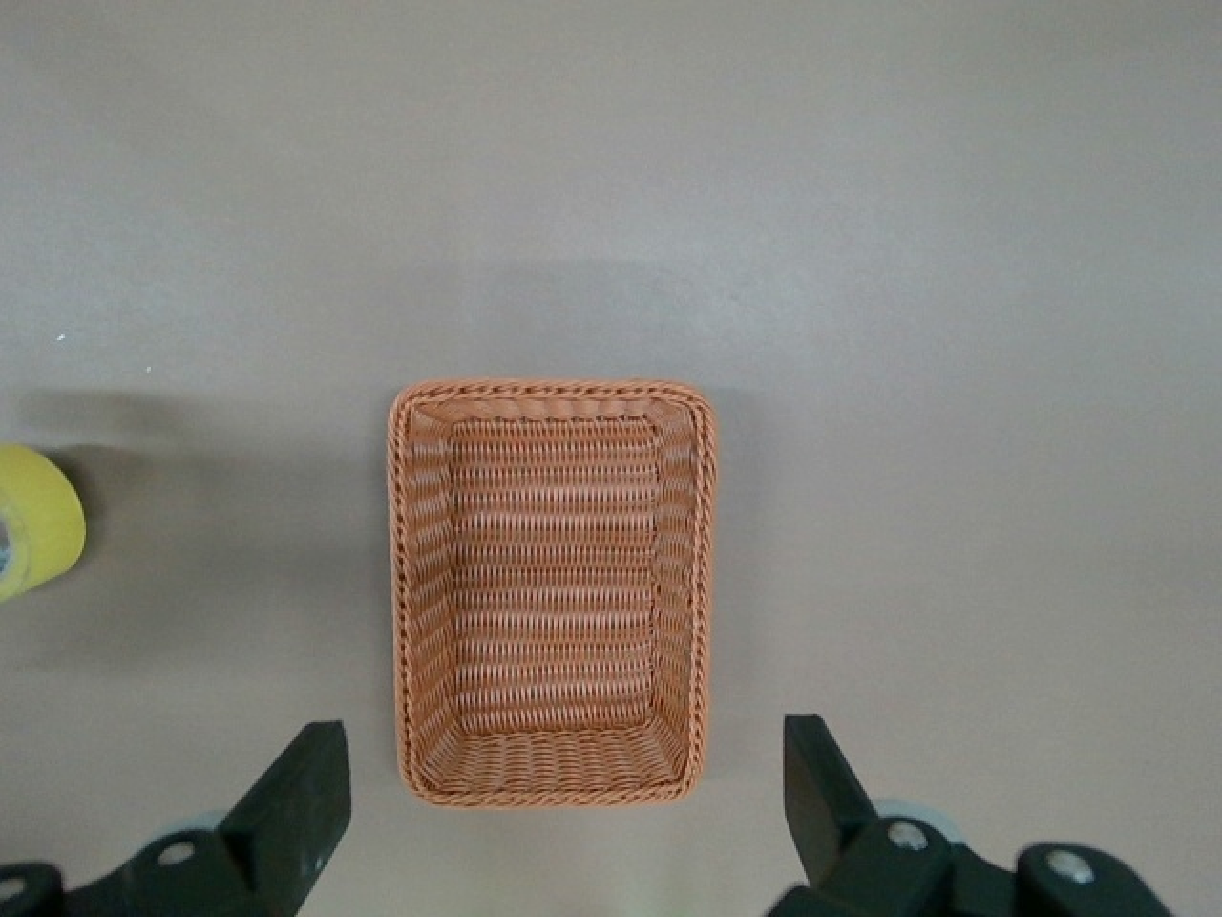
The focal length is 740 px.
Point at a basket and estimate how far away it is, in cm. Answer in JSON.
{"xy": [552, 593], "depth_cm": 62.4}
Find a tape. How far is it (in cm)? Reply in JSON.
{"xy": [37, 520], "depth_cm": 54.3}
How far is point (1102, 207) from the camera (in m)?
0.599
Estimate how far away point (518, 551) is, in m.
0.619
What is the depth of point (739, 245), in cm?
59.4
